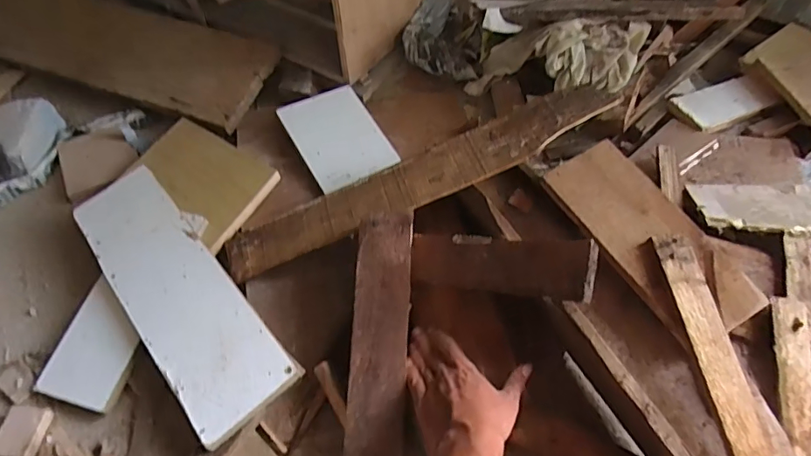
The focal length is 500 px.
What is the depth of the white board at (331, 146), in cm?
79.9
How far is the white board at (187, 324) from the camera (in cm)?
63.1
